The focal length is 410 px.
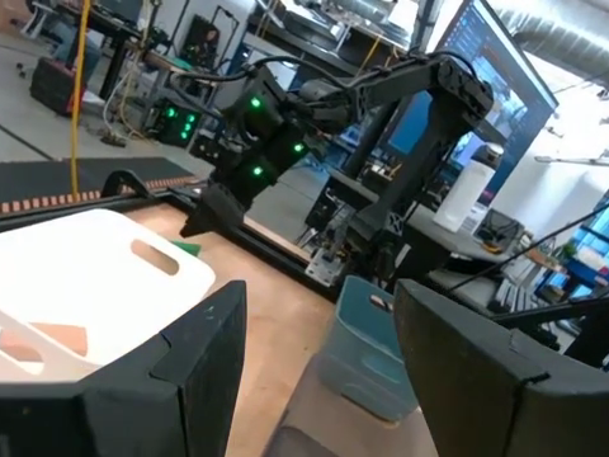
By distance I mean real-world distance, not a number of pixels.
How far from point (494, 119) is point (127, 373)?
1414 millimetres

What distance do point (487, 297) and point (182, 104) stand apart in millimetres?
4461

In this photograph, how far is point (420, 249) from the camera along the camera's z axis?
3.438 ft

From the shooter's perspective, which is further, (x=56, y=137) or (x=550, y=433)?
(x=56, y=137)

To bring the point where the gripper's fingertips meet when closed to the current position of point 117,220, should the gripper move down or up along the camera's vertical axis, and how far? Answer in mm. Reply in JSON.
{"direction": "up", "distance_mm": 29}

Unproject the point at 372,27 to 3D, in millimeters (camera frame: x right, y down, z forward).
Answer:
(814, -2437, 5040)

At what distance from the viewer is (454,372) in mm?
76

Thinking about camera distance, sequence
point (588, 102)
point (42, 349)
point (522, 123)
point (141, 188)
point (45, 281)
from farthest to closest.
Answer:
point (588, 102)
point (522, 123)
point (141, 188)
point (45, 281)
point (42, 349)

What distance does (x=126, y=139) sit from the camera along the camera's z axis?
4107 millimetres

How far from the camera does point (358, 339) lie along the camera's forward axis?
17.99 inches

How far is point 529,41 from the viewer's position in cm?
381.8

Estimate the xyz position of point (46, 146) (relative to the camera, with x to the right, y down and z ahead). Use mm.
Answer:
(-1955, -621, 2978)

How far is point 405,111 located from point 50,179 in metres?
2.398

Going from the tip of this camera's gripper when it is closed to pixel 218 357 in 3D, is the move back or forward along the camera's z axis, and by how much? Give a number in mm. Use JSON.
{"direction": "back", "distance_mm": 34}

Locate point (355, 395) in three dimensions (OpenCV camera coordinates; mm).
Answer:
(59, 193, 477)

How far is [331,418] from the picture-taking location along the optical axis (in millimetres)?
432

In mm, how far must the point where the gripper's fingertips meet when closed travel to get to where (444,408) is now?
41

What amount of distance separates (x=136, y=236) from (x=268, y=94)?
221 millimetres

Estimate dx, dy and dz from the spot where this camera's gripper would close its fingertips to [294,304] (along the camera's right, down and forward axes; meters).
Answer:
(-0.019, 0.098, 0.535)

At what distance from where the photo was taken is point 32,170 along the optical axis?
2534mm

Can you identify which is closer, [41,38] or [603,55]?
[603,55]

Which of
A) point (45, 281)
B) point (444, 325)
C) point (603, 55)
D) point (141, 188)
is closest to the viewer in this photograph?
point (444, 325)

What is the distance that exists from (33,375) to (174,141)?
4907 millimetres

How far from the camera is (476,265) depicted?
1.143 meters

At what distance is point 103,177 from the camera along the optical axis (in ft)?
9.929

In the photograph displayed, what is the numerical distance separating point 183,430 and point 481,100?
2.129 feet

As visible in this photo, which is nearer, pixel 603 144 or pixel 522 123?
pixel 522 123
